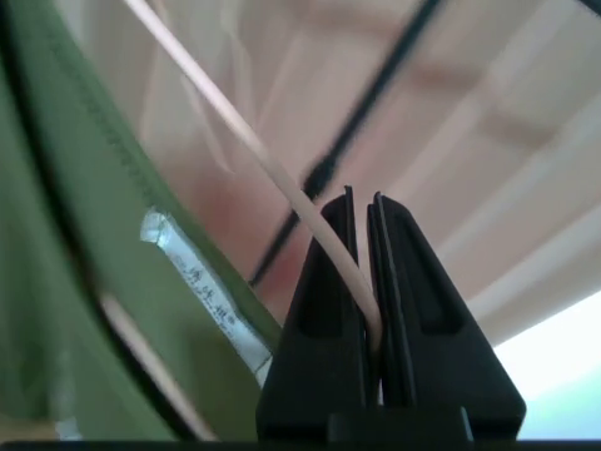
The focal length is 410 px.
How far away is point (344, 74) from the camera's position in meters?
0.648

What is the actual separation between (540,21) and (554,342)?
31.10 inches

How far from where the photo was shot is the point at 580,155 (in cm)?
69.6

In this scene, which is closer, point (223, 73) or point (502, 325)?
point (223, 73)

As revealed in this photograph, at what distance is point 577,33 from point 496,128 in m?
0.189

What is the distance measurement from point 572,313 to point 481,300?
0.692ft

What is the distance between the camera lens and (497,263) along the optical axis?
904 millimetres

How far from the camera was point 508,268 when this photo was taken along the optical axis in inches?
35.45

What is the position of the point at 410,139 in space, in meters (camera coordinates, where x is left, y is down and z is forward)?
(-0.205, -0.160, 0.747)

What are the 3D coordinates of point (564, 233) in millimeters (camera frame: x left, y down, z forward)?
(-541, 17, 793)

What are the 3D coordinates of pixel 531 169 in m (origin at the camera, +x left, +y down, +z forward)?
(-0.443, -0.107, 0.747)

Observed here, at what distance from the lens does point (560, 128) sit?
0.694 m

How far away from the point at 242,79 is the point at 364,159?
0.898 feet

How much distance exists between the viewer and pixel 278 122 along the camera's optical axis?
729mm

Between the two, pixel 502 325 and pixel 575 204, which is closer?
pixel 575 204

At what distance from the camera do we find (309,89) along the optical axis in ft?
2.202

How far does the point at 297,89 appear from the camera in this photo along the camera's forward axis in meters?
0.678

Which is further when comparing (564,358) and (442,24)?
(564,358)

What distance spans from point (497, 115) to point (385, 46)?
9.81 inches

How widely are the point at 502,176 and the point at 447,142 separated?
152 millimetres

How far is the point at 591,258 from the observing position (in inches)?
31.90
